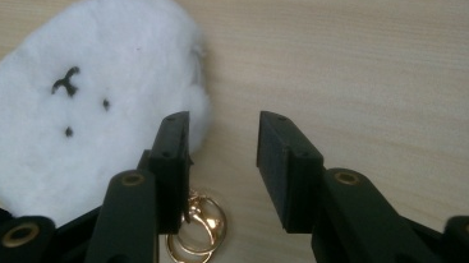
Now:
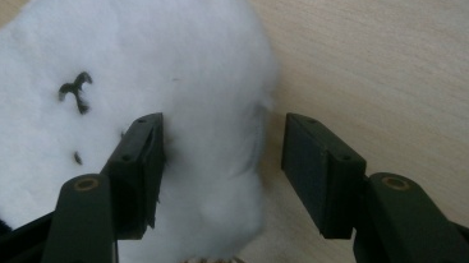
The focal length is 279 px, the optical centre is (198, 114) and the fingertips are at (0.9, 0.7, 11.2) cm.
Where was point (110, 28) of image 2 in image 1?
[91, 30]
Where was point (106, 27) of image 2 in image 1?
[88, 30]
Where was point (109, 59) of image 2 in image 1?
[91, 49]
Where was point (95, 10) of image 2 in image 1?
[80, 22]
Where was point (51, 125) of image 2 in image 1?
[46, 111]
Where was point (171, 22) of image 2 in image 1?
[131, 16]
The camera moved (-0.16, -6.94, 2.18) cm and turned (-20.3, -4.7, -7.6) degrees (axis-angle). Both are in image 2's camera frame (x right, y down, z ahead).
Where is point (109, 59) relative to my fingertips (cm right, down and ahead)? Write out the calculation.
Same point in image 1: (91, 49)
Lens distortion: small
Corrected for the turn = (91, 49) rotated by (20.3, 4.7, 7.6) degrees = (119, -81)
Parallax in y = -81 - 59 = -140 px
Pixels from centre = -81 - 114 = -195 px
Depth = (focal length * move down - pixels from centre * move ahead) / parallax = (279 * (-6.94) - (-195) * 2.18) / (-140) = (-1936.26 - (-425.1)) / (-140) = -1511.16 / (-140) = 10.8 cm
Right of the camera = (x - centre x) * depth / focal length = (109 - 198) * 10.8 / 279 = -3.4 cm
Down from the camera = (y - centre y) * depth / focal length = (59 - 114) * 10.8 / 279 = -2.1 cm
From the fingertips = (right, down, depth) - fingertips = (-3.4, -2.1, 10.8) - (0.9, 0.7, 11.2) = (-4.3, -2.8, -0.4) cm
Would closing now pinch that exact spot? no
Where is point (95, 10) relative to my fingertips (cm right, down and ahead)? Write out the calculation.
Same point in image 1: (80, 22)
Lens distortion: small
Corrected for the turn = (80, 22) rotated by (20.3, 4.7, 7.6) degrees = (106, -120)
Parallax in y = -120 - 10 = -130 px
Pixels from centre = -120 - 114 = -234 px
Depth = (focal length * move down - pixels from centre * move ahead) / parallax = (279 * (-6.94) - (-234) * 2.18) / (-130) = (-1936.26 - (-510.12)) / (-130) = -1426.14 / (-130) = 11.0 cm
Right of the camera = (x - centre x) * depth / focal length = (95 - 198) * 11.0 / 279 = -4.1 cm
Down from the camera = (y - centre y) * depth / focal length = (10 - 114) * 11.0 / 279 = -4.1 cm
From the fingertips = (right, down, depth) - fingertips = (-4.1, -4.1, 11.0) - (0.9, 0.7, 11.2) = (-5.0, -4.8, -0.2) cm
Would closing now pinch that exact spot? no
